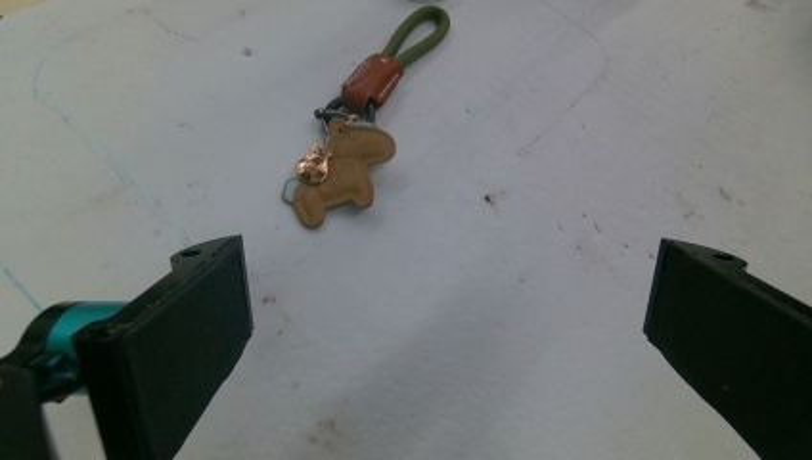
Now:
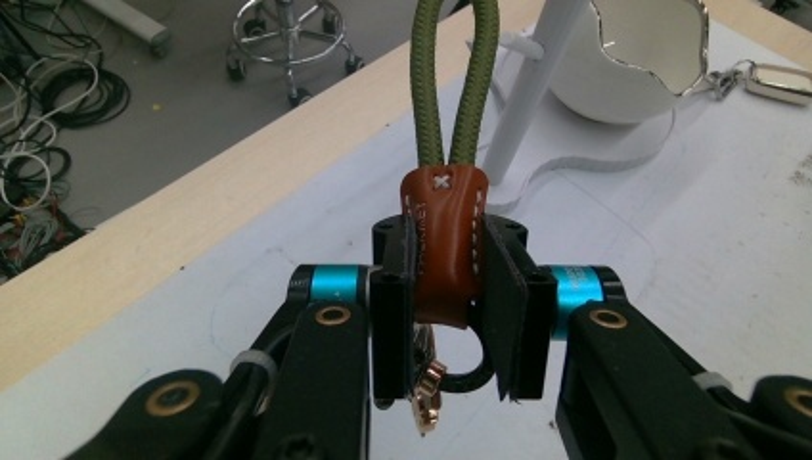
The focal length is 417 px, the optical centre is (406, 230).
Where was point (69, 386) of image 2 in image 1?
out of view
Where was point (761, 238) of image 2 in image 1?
[717, 49]
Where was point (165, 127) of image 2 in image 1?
hidden
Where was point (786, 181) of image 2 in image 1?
[740, 5]
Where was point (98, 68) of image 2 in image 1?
out of view
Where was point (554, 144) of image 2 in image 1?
out of view
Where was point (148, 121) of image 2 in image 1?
hidden
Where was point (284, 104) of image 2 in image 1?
hidden
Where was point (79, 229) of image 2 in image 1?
out of view
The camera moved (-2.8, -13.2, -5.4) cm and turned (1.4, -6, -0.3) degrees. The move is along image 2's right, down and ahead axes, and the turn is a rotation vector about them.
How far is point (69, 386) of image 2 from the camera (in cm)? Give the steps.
Same point in image 1: out of view, so can't triangulate
Depth by eye: about 25.1 cm
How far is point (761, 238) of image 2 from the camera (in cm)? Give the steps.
Same point in image 1: (717, 49)
Lens distortion: small
With the camera's turn undone = (717, 49) rotated by (-1.4, 6, 0.3) degrees = (788, 47)
Disparity in y = 47 - 238 = -191 px
Pixels from centre = 47 - 230 = -183 px
Depth = (focal length * move down - pixels from centre * move ahead) / disparity = (417 * (-13.2) - (-183) * (-5.4)) / (-191) = (-5504.4 - 988.2) / (-191) = -6492.6 / (-191) = 34.0 cm
